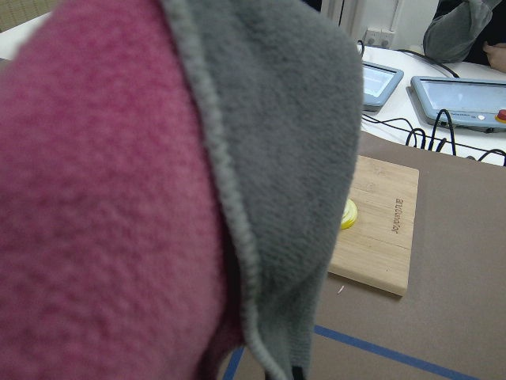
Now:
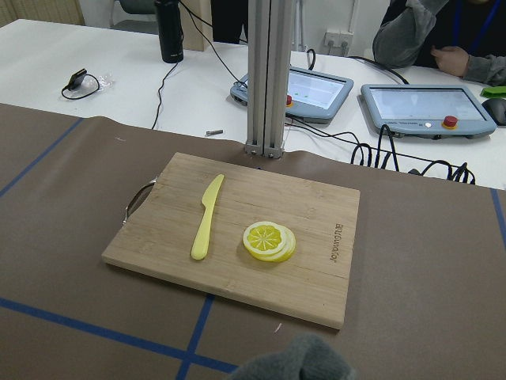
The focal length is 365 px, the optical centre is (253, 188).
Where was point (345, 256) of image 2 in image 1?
[406, 228]
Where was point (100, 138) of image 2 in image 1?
hidden
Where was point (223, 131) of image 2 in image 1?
hidden
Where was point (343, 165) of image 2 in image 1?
[400, 146]
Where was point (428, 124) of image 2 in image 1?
[480, 117]
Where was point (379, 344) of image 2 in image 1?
[442, 312]
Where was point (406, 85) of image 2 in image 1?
[458, 78]
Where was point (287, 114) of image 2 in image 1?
hidden
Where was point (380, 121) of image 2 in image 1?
[431, 111]
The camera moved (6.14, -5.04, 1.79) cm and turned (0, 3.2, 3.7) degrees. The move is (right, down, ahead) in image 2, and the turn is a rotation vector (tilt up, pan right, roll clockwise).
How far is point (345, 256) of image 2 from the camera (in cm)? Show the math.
In image 1: (406, 228)
Lens distortion: small
Corrected for the turn = (406, 228) rotated by (0, -3.2, -3.7) degrees = (385, 218)
Parallax in x = 385 − 345 = 40 px
Pixels from centre = 385 − 253 = 132 px
Depth = (focal length × move right − pixels from centre × move ahead) / parallax = (365 × 6.14 − 132 × 1.79) / 40 = (2241.1 − 236.28) / 40 = 2004.82 / 40 = 50.1 cm
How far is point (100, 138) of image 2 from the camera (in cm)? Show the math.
In image 1: hidden, so can't triangulate
Depth ≈ 71.4 cm
